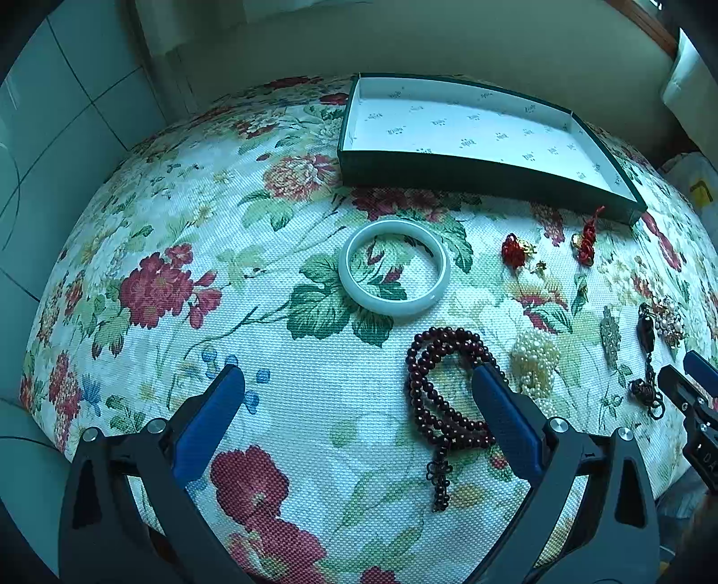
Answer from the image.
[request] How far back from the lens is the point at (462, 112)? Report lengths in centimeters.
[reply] approx. 28.5 centimeters
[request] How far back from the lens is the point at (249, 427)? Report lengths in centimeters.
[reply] approx. 13.1 centimeters
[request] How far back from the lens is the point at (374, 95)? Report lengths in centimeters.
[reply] approx. 30.5 centimeters
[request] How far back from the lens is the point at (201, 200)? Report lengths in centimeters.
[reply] approx. 22.4 centimeters
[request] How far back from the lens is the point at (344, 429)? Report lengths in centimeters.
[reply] approx. 13.1 centimeters
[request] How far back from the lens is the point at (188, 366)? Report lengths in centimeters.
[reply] approx. 14.9 centimeters
